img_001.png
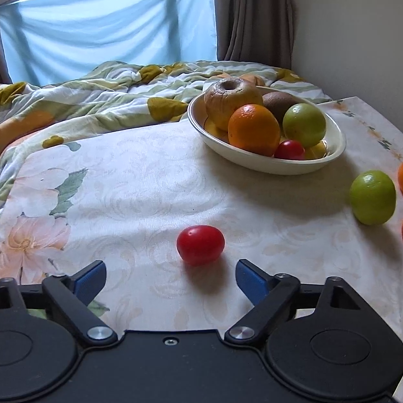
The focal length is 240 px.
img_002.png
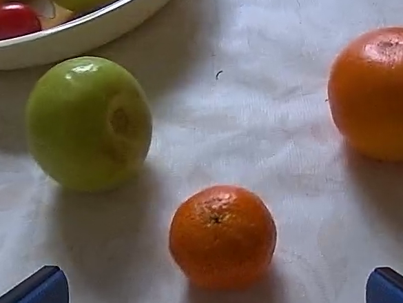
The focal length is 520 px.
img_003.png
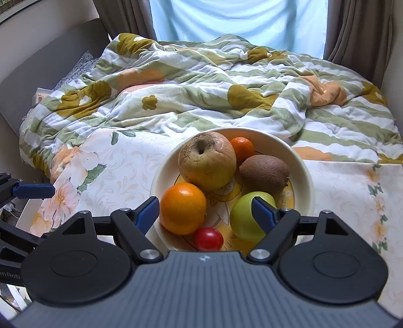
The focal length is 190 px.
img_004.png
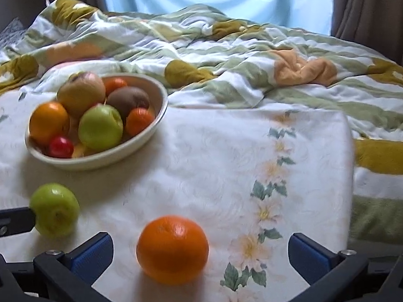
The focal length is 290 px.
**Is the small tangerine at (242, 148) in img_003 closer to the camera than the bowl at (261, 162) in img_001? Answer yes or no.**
No

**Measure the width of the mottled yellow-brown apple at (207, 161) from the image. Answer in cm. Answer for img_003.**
6.7 cm

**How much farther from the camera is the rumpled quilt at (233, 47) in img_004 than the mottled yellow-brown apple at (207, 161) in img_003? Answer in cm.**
77.0 cm

